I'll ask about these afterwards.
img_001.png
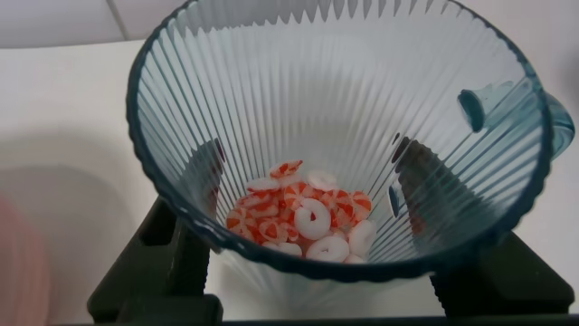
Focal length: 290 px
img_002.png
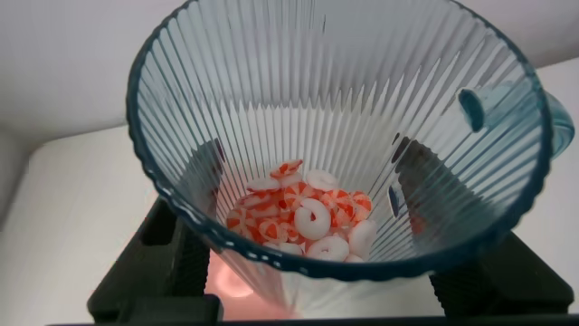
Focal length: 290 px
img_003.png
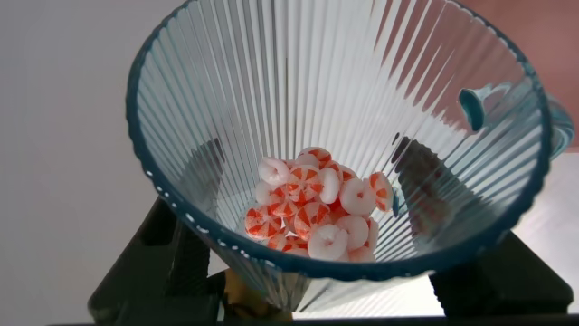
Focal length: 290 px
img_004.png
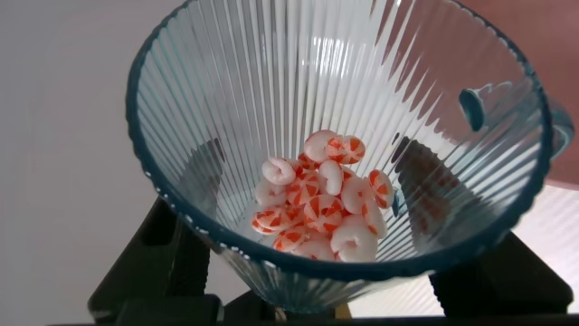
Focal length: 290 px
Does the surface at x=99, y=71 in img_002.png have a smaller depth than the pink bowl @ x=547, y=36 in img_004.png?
no
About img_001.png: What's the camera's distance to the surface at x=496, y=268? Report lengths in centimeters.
7.0 cm
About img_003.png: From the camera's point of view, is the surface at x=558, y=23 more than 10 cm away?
yes
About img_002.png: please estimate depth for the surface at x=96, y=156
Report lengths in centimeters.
39.5 cm
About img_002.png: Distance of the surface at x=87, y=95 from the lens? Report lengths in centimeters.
37.8 cm
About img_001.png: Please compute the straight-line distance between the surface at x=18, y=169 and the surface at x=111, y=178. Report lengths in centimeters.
5.9 cm
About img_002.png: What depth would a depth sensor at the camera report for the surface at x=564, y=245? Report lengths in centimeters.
25.7 cm
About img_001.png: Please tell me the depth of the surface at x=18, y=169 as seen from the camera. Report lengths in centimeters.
17.9 cm
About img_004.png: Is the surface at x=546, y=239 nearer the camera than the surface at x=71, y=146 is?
yes
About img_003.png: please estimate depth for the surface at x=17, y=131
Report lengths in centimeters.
27.4 cm
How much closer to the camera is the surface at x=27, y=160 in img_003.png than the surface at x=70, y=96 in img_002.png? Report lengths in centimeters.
10.2 cm
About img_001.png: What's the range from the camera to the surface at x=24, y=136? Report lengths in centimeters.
19.2 cm
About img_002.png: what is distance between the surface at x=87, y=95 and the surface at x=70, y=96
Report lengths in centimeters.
2.2 cm
